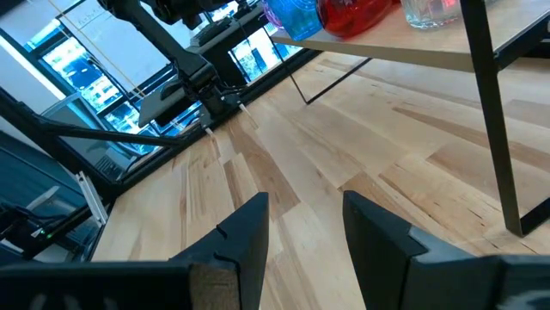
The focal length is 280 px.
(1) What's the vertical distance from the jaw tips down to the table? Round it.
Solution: I'd estimate 0.16 m.
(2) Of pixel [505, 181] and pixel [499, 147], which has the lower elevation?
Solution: Pixel [505, 181] is lower.
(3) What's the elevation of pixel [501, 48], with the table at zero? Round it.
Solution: It's 0.13 m up.
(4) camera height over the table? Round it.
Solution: It's 0.23 m up.
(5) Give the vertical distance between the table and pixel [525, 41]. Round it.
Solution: Its height is 0.13 m.
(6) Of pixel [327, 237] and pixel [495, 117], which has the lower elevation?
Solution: It's pixel [327, 237].
